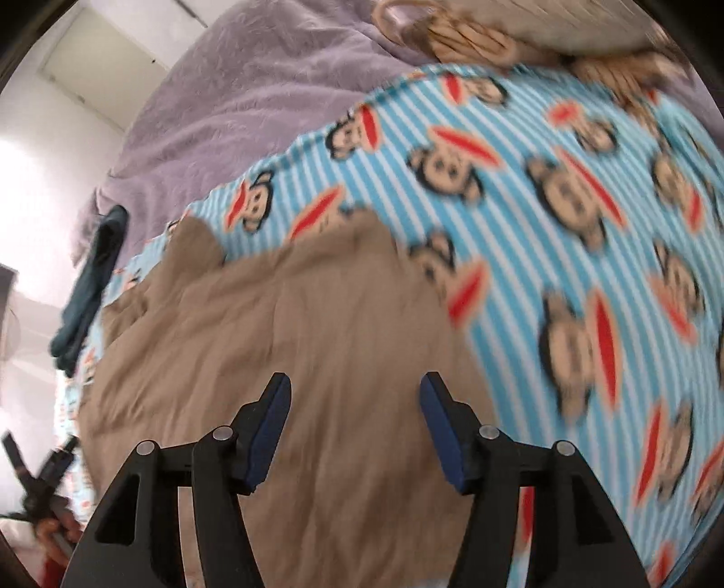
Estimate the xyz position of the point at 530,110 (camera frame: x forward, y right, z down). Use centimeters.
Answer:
(17.3, 16.7, -18.8)

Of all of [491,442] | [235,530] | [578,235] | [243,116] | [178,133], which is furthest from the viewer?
[178,133]

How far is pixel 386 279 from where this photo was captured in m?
0.175

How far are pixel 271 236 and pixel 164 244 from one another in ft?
0.726

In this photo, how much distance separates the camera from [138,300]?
23.4 cm

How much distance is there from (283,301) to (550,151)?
0.245 metres

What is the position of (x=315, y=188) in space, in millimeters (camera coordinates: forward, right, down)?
(260, -39, -121)

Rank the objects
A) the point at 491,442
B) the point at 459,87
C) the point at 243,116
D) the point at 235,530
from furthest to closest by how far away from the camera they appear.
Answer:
the point at 243,116, the point at 459,87, the point at 491,442, the point at 235,530

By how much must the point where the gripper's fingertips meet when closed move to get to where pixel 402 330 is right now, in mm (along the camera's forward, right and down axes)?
(28, 27, -24)

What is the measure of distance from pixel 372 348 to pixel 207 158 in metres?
0.436

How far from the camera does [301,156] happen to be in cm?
27.9

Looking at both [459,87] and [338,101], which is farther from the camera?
[338,101]

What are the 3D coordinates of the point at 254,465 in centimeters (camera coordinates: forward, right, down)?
(6.5, -2.8, 4.4)

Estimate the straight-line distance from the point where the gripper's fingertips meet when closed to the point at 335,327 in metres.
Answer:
0.045

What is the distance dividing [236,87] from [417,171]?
0.483 m

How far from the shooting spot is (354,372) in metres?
0.150

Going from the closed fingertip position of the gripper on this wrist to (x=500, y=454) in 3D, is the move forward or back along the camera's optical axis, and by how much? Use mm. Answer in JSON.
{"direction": "back", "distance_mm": 66}

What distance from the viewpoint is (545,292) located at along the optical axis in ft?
0.502

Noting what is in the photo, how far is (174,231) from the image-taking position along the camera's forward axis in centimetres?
21.5

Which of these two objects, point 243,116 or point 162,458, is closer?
point 162,458

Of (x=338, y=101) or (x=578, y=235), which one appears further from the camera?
(x=338, y=101)

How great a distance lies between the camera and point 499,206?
17.8 cm

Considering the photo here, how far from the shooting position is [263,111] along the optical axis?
355mm

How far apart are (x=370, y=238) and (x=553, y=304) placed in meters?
0.136

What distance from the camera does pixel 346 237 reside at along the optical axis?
0.193m

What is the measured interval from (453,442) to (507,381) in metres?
0.099

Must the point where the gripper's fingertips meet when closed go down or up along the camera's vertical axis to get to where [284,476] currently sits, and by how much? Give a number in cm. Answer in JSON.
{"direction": "down", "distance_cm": 5.6}
